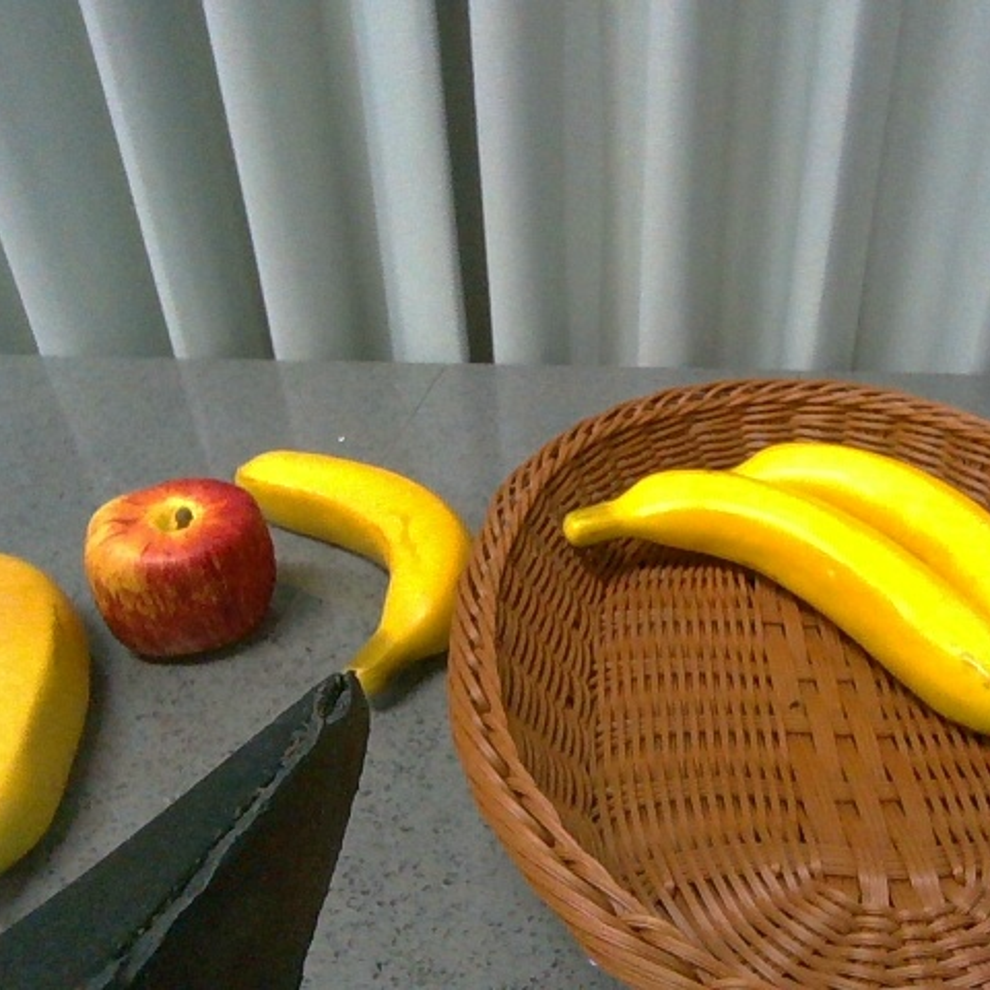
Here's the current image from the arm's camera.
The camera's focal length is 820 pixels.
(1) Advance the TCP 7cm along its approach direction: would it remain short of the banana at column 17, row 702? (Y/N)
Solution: Y
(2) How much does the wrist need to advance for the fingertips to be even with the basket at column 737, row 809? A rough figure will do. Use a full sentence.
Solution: The along-axis distance from the fingertips to the basket works out to 10cm.
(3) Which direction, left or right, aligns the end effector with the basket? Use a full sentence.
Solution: Relative to the end effector, the basket falls on the right.
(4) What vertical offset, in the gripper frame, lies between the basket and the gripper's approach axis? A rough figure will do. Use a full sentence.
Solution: To bring the jaws onto the basket vertically in the wrist view, the gripper should travel 15cm down.
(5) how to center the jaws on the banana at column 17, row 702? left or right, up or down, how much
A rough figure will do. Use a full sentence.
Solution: You point straight at the banana at column 17, row 702 after moving 21cm to the left and 12cm down.
